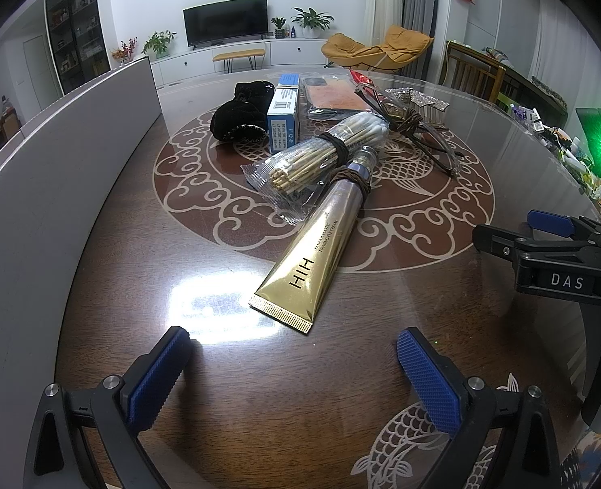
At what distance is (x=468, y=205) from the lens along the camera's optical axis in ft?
0.592

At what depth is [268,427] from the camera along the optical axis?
0.086m

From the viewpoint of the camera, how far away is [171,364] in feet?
0.274

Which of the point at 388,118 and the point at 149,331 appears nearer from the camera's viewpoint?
the point at 149,331

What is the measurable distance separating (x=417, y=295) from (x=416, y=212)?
6.9 cm

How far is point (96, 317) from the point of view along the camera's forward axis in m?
0.110

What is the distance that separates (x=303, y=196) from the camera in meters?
0.163

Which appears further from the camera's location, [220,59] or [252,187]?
[220,59]

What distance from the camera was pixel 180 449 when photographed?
0.074 m

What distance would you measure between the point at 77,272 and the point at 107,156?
0.114m

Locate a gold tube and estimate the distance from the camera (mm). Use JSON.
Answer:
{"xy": [310, 257], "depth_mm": 131}

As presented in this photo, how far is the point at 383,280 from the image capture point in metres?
0.133

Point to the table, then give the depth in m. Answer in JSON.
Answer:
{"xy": [144, 237], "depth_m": 0.149}

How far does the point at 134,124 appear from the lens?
22.3 cm

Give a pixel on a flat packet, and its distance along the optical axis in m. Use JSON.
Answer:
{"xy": [334, 97], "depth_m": 0.285}

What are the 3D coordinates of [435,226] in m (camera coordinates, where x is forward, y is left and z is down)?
(0.161, -0.096, -0.014)

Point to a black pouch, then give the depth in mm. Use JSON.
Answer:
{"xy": [237, 115], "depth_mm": 203}

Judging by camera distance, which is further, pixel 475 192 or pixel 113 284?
pixel 475 192

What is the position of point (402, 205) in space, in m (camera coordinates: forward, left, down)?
(0.172, -0.075, -0.029)

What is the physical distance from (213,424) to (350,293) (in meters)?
0.094

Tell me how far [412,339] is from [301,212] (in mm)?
104

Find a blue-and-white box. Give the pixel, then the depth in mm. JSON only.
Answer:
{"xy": [284, 113], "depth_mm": 178}

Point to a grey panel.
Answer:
(55,172)
